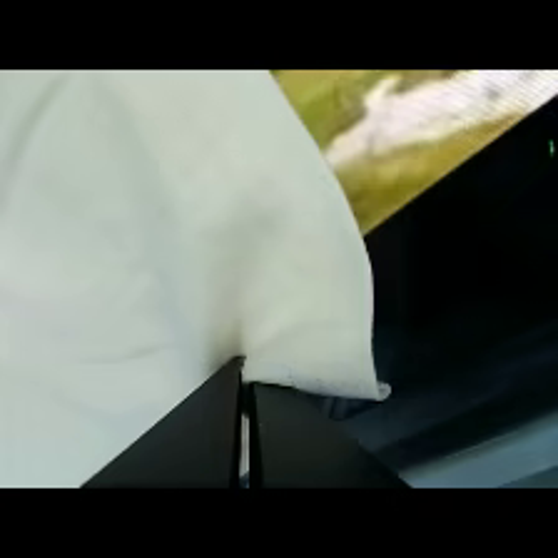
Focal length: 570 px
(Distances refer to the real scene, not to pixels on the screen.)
**Question:** Next, the distance between the spot at pixel column 551, row 342 and the spot at pixel column 514, row 409.
**Answer:** 2.5 cm

**Question:** Along the camera's viewing axis, how much farther is the spot at pixel column 514, row 409 than the spot at pixel column 352, row 103?
**Answer:** 2.7 cm

**Question:** Depth estimate for the spot at pixel column 551, row 342, please.
**Answer:** 15.9 cm

**Question:** Give me the depth of the spot at pixel column 327, row 120.
**Answer:** 14.8 cm

